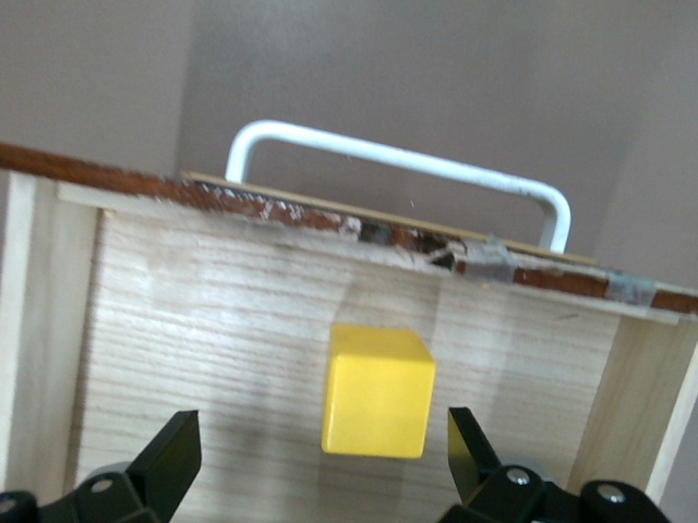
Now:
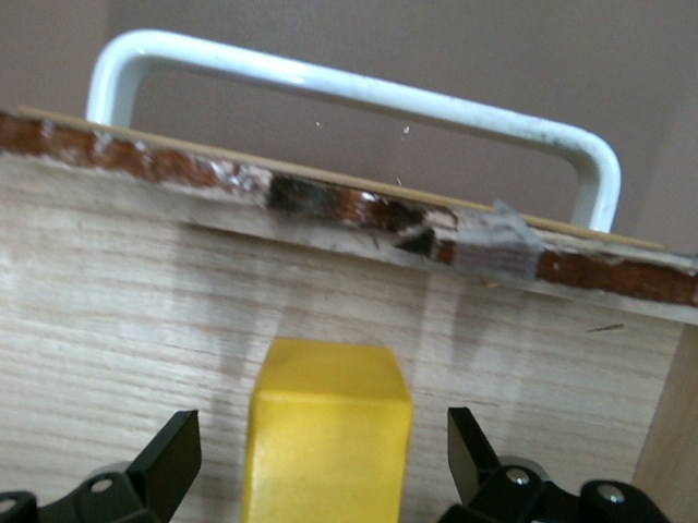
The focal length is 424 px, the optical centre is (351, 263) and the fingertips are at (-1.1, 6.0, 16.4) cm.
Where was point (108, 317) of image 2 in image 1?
[214, 308]
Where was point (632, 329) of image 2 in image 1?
[584, 318]
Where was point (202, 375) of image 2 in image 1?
[279, 350]
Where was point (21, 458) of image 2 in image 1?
[147, 409]
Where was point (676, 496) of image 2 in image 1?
[613, 432]
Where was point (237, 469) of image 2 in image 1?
[301, 418]
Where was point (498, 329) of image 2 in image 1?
[490, 318]
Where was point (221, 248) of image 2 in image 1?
[297, 260]
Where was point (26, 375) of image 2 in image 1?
[154, 350]
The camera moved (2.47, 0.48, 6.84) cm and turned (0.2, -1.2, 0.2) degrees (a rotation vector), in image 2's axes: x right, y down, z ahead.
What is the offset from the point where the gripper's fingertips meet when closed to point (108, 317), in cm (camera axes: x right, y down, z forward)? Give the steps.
Match in image 1: (214, 308)
Lens distortion: small
With the camera's turn undone = (214, 308) rotated by (-0.2, 1.2, -0.2) degrees = (224, 310)
Parallax in x = 224 - 108 = 116 px
Pixels from centre = 224 - 351 = -127 px
Depth = (focal length * move right - pixels from centre * move ahead) / parallax = (424 * 2.47 - (-127) * 6.84) / 116 = (1047.28 - (-868.68)) / 116 = 1915.96 / 116 = 16.5 cm
Right of the camera = (x - centre x) * depth / focal length = (108 - 351) * 16.5 / 424 = -9.5 cm
Down from the camera = (y - centre y) * depth / focal length = (317 - 263) * 16.5 / 424 = 2.1 cm
From the fingertips = (right, down, depth) - fingertips = (-9.5, 2.1, 16.5) - (-1.1, 6.0, 16.4) = (-8.4, -3.9, 0.1) cm
Between the fingers? no
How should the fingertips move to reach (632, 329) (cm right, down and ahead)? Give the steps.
Match in image 1: (584, 318)
Lens distortion: small
With the camera's turn undone = (584, 318) rotated by (-0.2, 1.2, -0.2) degrees = (596, 319)
Parallax in x = 596 - 632 = -36 px
Pixels from centre = 596 - 351 = 245 px
Depth = (focal length * move right - pixels from centre * move ahead) / parallax = (424 * 2.47 - 245 * 6.84) / (-36) = (1047.28 - 1675.8) / (-36) = -628.52 / (-36) = 17.5 cm
Right of the camera = (x - centre x) * depth / focal length = (632 - 351) * 17.5 / 424 = 11.6 cm
Down from the camera = (y - centre y) * depth / focal length = (329 - 263) * 17.5 / 424 = 2.7 cm
From the fingertips = (right, down, depth) - fingertips = (11.6, 2.7, 17.5) - (-1.1, 6.0, 16.4) = (12.7, -3.3, 1.1) cm
Between the fingers? no
